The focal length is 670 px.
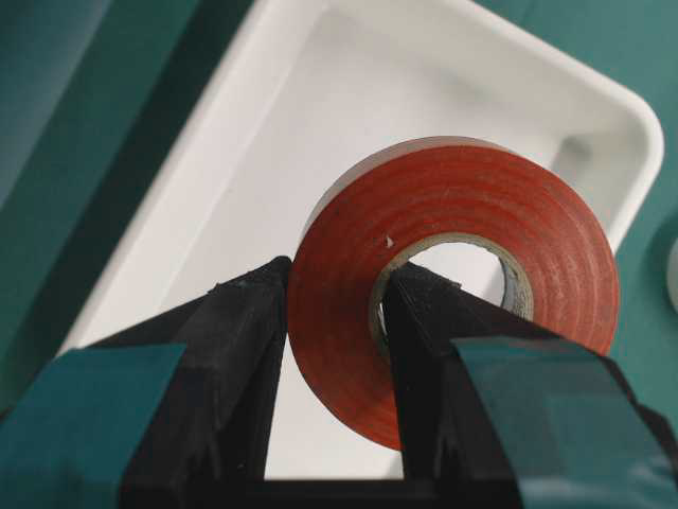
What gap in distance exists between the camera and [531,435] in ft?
0.252

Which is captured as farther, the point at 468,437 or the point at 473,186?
the point at 473,186

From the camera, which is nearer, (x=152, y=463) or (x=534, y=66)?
(x=152, y=463)

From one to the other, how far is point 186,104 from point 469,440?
13.37 inches

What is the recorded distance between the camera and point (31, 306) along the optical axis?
0.381 meters

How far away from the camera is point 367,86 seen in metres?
0.391

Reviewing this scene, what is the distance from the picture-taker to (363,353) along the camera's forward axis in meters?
0.150

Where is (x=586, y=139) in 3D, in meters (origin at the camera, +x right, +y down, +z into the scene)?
(0.147, -0.063, 0.386)

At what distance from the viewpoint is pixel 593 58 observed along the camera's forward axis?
1.300 ft

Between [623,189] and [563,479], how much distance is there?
32.4 cm

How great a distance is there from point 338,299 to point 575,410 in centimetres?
7.3

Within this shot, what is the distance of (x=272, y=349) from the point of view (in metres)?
0.139

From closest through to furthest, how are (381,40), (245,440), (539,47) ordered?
1. (245,440)
2. (539,47)
3. (381,40)

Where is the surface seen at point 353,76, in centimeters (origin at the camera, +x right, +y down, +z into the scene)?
(1.4, -10.0, 39.1)

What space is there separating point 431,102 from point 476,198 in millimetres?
267

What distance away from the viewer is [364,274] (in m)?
0.145

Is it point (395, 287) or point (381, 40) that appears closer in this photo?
point (395, 287)

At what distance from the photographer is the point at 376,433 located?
154 mm

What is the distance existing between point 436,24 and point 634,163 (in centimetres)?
13.0

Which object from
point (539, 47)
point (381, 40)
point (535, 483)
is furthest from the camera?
point (381, 40)

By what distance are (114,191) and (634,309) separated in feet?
1.016

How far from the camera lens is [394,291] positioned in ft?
0.461

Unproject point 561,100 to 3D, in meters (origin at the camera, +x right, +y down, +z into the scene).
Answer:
(0.128, -0.082, 0.373)
